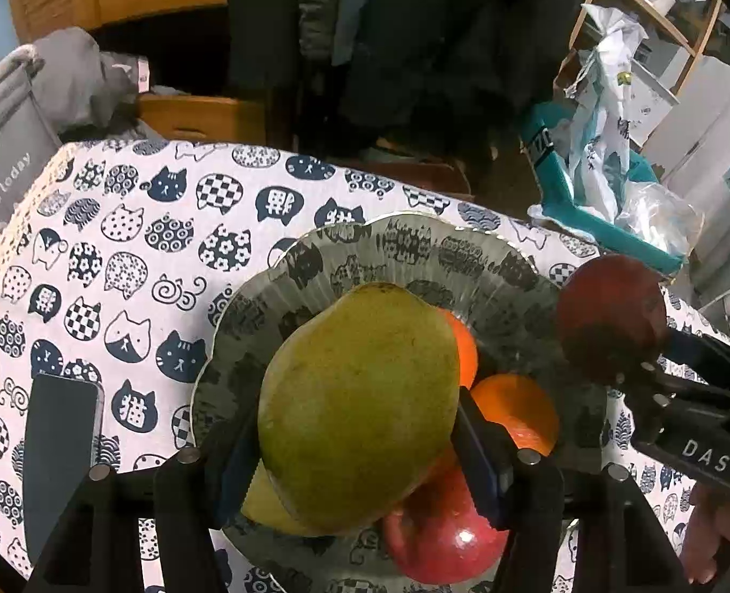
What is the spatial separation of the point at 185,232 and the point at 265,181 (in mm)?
77

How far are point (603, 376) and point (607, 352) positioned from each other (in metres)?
0.011

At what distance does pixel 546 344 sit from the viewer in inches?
8.53

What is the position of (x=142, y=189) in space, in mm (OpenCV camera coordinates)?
(-194, -95, 230)

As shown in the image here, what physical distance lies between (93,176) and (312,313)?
0.853 ft

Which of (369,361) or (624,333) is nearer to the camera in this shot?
(369,361)

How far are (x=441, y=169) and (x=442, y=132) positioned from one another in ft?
0.262

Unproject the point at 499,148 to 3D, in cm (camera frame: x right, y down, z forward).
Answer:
(24.4, -26.9, 51.8)

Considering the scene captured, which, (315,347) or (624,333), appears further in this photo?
(624,333)

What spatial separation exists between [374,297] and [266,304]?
0.144 meters

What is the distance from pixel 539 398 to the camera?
159 millimetres

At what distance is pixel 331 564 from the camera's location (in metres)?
0.152

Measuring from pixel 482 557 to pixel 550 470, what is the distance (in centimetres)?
9.2

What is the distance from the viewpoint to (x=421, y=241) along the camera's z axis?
0.248 m

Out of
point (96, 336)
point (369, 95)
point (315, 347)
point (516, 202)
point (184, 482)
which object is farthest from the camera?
point (516, 202)

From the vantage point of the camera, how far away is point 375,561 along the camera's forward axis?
16.0cm

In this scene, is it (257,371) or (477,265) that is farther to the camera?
(477,265)

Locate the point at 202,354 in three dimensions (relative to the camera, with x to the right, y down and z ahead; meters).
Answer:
(-0.112, 0.039, 0.204)

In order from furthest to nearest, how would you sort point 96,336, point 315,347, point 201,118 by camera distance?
point 201,118, point 96,336, point 315,347

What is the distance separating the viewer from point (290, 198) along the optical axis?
0.244m

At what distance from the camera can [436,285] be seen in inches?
9.70

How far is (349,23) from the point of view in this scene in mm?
292

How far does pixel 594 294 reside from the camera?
13.1 cm
